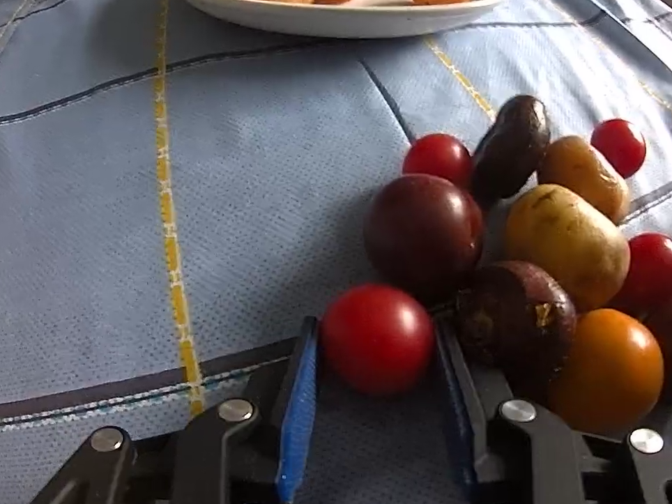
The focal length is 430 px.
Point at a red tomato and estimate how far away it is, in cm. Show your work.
Location: (375, 333)
Edge pixels: (334, 301), (422, 375)
Apparent size = √((422 - 334)² + (375 - 301)²) = 115 px
Physical size ≈ 3.1 cm
Distance = focal length × physical size / apparent size = 430 × 3.1 / 115 = 11.6 cm
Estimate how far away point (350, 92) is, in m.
0.206
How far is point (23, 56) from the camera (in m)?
0.210
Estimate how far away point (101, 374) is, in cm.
11.4
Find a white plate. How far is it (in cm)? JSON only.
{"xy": [383, 9], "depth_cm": 19.2}
